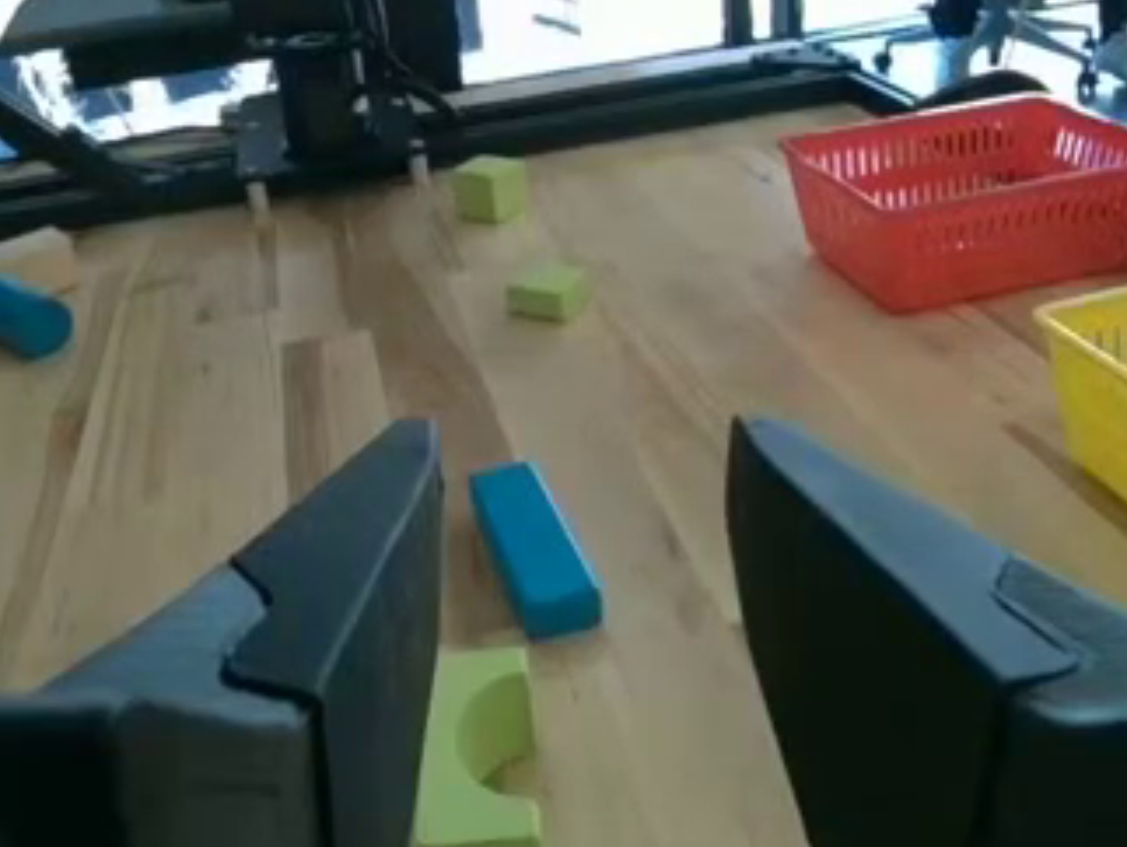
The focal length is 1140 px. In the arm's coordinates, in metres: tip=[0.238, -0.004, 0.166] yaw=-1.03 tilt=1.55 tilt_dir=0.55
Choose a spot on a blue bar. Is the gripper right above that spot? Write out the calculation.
Blue bar: at (533, 551)
Spot straight below the gripper: below the picture
Gap right in the picture: about -0.012 m
Gap up in the picture: about 0.207 m
Picture right, in the arm's axes = (cos(yaw), sin(yaw)) = (cos(-1.03), sin(-1.03)) = (0.515, -0.857)
Picture up, in the arm's axes = (-sin(yaw), cos(yaw)) = (0.857, 0.515)
Move = gap right * picture right + gap up * picture up = -0.012 * (0.515, -0.857) + 0.207 * (0.857, 0.515) = (0.171, 0.117) m
Target = tip + move = (0.238, -0.004) + (0.171, 0.117) = (0.409, 0.113) m
Length of the move = sqrt(0.171^2 + 0.117^2) = 0.207 m
Lined up (within 0.02 m)? 0.207 >= 0.02, so no
